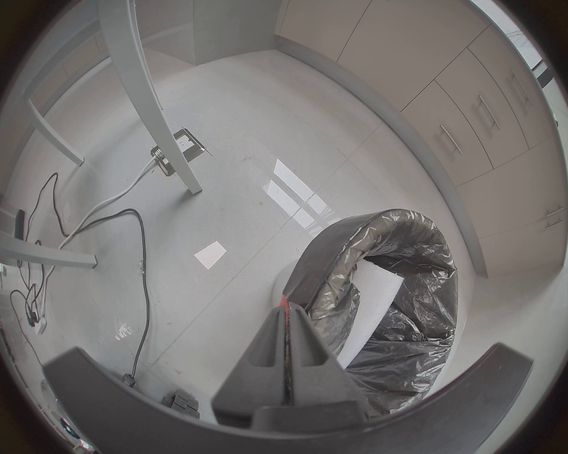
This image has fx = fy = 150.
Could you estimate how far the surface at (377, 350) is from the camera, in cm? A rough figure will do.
14

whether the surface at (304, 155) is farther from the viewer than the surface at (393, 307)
yes

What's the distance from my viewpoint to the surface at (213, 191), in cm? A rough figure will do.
32

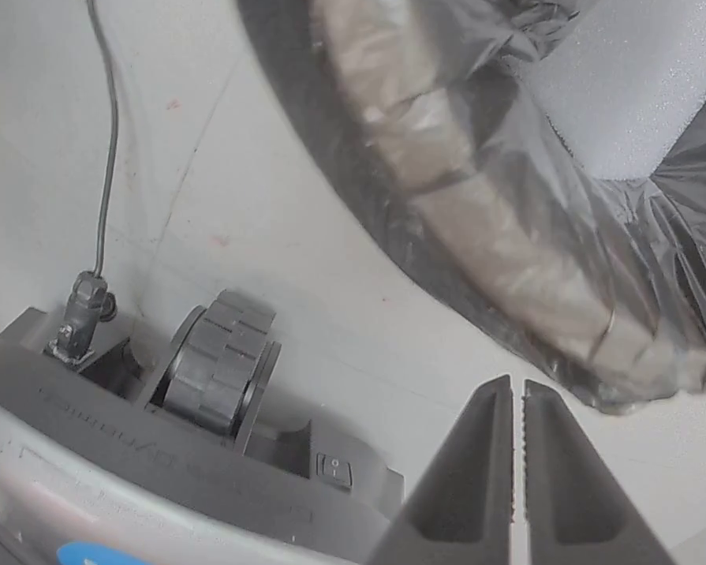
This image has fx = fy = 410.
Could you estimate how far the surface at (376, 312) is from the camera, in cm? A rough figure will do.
40

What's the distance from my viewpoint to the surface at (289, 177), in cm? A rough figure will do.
33

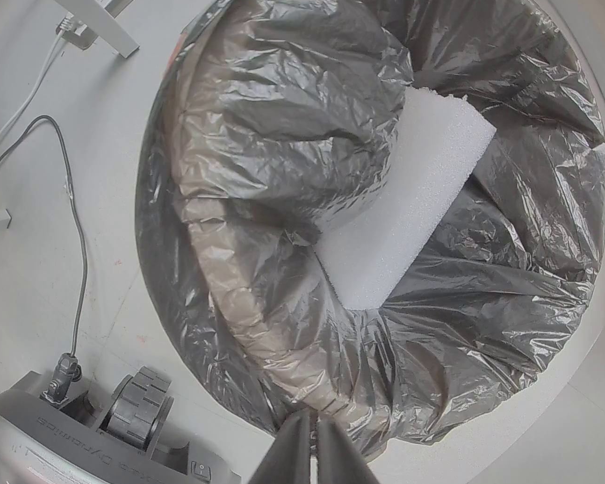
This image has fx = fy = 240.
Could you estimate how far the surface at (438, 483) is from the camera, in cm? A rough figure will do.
50

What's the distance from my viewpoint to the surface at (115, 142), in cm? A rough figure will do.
27

